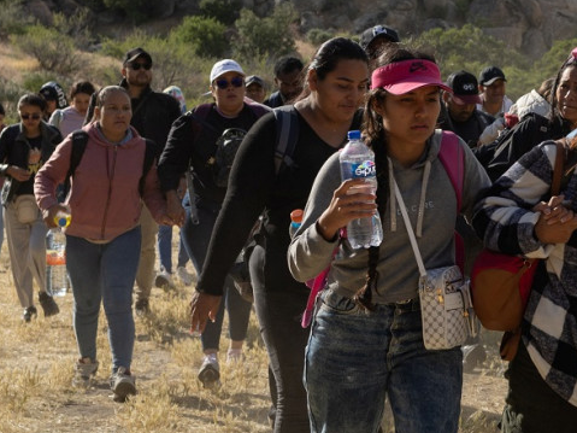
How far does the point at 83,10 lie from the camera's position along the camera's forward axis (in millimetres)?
57308

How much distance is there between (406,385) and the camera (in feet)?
13.3

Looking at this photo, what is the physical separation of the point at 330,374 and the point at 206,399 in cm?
428

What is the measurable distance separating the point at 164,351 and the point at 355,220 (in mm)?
6283

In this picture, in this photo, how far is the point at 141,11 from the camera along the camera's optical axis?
59471mm

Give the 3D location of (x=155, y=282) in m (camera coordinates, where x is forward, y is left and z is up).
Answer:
(12.89, 1.39, -0.71)

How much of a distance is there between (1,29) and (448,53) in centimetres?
1647

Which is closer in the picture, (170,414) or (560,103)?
(560,103)

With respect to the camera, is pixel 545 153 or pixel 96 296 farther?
pixel 96 296

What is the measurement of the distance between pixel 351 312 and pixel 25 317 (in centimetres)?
735

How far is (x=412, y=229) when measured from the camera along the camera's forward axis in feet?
13.3

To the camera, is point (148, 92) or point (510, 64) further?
point (510, 64)

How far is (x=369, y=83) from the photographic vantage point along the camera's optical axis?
4.74m

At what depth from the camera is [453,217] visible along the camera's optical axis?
13.4 ft

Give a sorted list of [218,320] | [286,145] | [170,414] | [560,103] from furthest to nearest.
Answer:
1. [218,320]
2. [170,414]
3. [560,103]
4. [286,145]

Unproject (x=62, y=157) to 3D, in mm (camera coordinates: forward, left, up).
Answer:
(8162, 1481, 386)

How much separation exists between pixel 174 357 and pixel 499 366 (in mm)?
2577

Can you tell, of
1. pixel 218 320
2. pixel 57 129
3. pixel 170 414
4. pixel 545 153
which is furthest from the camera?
pixel 57 129

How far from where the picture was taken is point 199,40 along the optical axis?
50464mm

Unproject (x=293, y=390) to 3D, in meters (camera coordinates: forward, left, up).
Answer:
(5.18, -0.02, -0.76)

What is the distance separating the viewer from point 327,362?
13.6 ft

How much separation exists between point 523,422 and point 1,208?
1039 centimetres

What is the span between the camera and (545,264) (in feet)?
13.3
